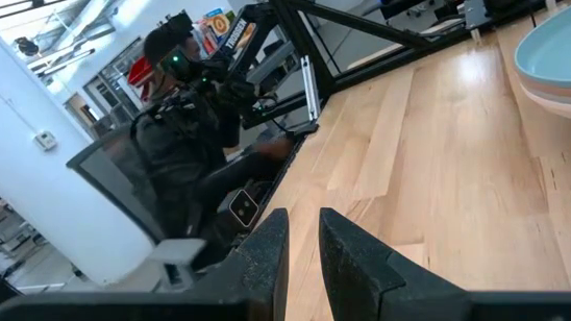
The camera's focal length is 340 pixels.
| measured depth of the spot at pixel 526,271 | 9 inches |
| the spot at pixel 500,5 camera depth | 22 inches |
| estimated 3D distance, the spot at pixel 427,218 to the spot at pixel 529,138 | 5 inches |
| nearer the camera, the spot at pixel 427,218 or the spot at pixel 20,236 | The spot at pixel 427,218 |
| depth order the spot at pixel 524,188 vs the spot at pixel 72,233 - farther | The spot at pixel 72,233 |
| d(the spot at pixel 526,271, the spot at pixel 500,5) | 20 inches |
